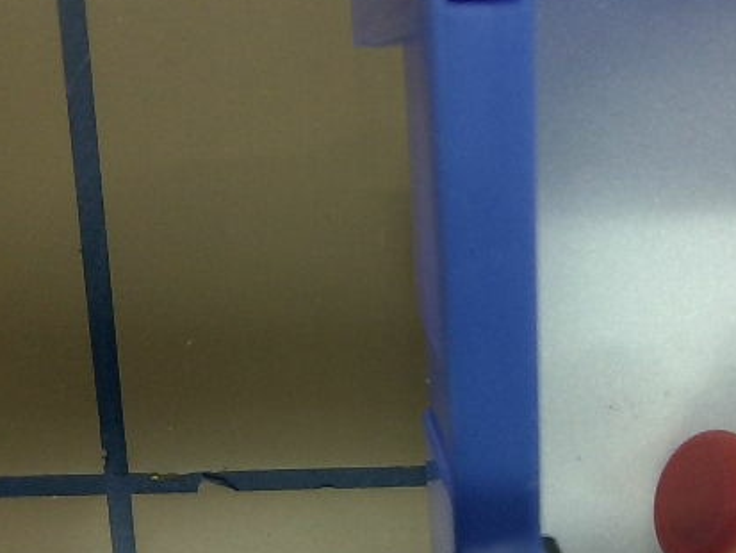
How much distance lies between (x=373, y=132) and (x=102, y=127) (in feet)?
0.347

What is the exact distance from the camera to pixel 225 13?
32.5 cm

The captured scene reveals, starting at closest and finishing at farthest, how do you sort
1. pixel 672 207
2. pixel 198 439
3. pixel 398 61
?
pixel 672 207
pixel 398 61
pixel 198 439

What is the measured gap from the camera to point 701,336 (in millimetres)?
235

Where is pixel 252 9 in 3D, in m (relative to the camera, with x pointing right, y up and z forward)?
(-0.044, 0.103, 0.324)

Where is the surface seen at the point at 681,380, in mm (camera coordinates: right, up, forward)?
(93, -31, 238)

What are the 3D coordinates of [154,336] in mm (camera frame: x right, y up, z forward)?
(-89, -25, 356)

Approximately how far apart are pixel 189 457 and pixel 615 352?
209 mm

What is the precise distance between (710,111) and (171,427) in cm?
25.6

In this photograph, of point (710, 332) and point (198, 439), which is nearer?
point (710, 332)

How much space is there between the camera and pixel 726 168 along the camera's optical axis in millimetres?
224

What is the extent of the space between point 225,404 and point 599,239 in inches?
7.78

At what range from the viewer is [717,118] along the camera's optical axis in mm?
221

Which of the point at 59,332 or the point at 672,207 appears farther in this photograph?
the point at 59,332

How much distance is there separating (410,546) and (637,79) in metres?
0.248

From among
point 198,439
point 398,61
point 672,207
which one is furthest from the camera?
point 198,439

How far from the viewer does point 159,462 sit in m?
0.370

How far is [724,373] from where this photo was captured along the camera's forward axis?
0.781 ft

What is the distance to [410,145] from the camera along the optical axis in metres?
0.337

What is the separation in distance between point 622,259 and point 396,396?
0.159 metres

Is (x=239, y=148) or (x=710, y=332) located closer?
(x=710, y=332)

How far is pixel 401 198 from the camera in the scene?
0.342 meters

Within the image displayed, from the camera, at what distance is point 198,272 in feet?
1.146
